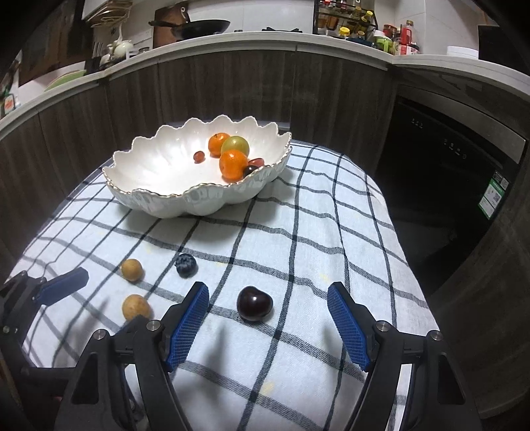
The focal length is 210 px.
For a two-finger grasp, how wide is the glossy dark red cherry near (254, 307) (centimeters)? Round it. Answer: 3 centimeters
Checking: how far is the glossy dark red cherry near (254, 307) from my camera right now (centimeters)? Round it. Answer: 14 centimeters
